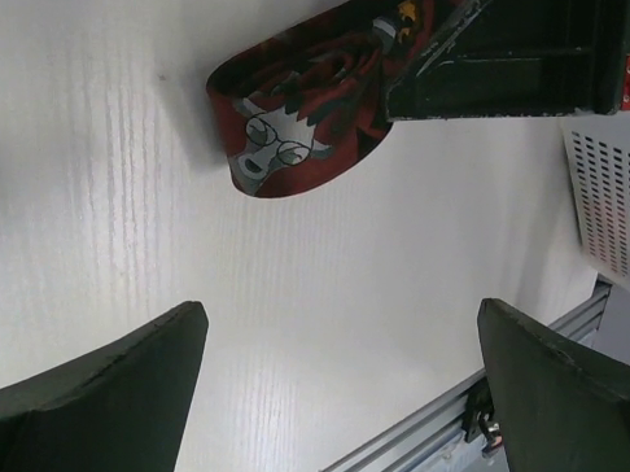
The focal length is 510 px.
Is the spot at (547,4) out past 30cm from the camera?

no

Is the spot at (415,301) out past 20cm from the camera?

yes

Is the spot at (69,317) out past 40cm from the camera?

no

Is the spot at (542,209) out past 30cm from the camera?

yes

